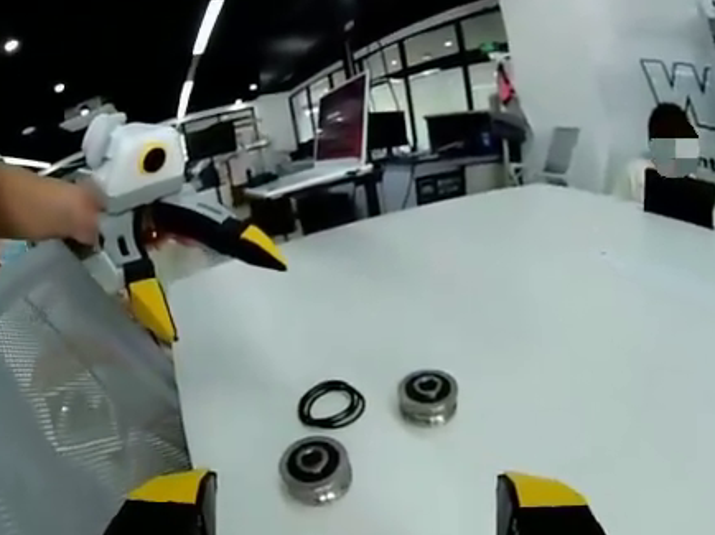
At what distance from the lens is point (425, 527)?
14.3 centimetres

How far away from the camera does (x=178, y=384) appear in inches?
11.29

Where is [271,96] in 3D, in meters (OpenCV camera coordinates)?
(-1.261, -2.565, 4.624)

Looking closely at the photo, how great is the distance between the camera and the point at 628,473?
0.136 m

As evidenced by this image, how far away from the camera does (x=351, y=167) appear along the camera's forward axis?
0.814 m

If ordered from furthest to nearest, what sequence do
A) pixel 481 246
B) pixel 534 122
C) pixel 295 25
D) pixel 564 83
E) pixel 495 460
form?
pixel 295 25 > pixel 534 122 > pixel 564 83 > pixel 481 246 > pixel 495 460

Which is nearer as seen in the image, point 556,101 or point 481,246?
point 481,246

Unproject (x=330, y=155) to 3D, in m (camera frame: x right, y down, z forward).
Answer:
(-0.075, -0.314, 0.937)

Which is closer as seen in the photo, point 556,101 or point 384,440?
point 384,440

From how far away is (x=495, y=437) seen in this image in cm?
19.3

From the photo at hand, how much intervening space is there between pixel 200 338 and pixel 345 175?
512mm

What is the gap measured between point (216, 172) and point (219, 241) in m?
3.643

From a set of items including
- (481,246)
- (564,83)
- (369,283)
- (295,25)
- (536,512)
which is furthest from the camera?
(295,25)

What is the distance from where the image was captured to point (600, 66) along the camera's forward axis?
156.9 cm

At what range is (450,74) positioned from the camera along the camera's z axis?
3.241 m

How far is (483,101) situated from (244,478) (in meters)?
3.663

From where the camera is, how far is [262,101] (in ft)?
15.142

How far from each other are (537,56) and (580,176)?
35.86 inches

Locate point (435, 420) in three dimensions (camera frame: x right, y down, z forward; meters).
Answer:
(0.052, 0.100, 0.211)

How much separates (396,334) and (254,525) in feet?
0.702

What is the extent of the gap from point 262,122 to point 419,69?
2407mm

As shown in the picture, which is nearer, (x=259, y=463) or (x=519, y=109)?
(x=259, y=463)

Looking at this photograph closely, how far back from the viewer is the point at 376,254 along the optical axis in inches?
21.62
